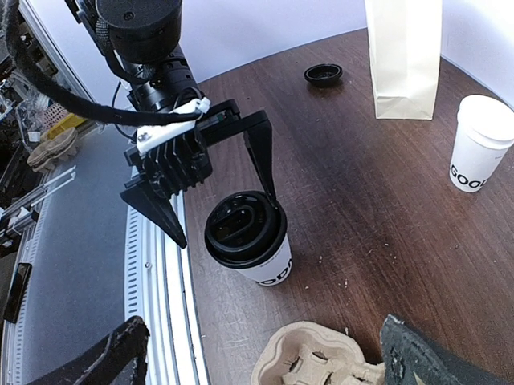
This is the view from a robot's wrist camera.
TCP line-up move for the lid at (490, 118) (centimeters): right: 29, up: 7
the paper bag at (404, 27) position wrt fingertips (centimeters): right: 21, up: 18, forward: 33
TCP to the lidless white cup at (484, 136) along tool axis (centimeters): 19
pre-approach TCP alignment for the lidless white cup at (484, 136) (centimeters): right: 27, up: 5
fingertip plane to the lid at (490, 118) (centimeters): 21
